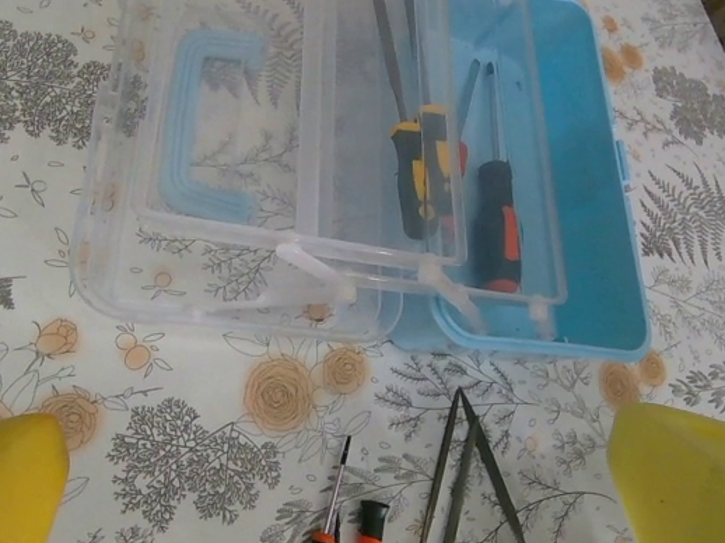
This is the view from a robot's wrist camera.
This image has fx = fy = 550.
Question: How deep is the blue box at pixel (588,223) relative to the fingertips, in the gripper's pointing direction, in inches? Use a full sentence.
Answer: The forward distance from the fingertips along the gripper's pointing direction to the blue box at pixel (588,223) is 10.8 inches.

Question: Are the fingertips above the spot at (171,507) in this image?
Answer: Yes.

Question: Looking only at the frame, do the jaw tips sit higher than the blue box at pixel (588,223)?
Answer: No.

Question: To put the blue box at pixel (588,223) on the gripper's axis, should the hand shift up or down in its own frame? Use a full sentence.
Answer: To aim directly at the blue box at pixel (588,223), the end effector must shift, in its own frame, down.

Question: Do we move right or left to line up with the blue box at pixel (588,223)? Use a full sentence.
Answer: With respect to the fingers, the blue box at pixel (588,223) is located on the right.

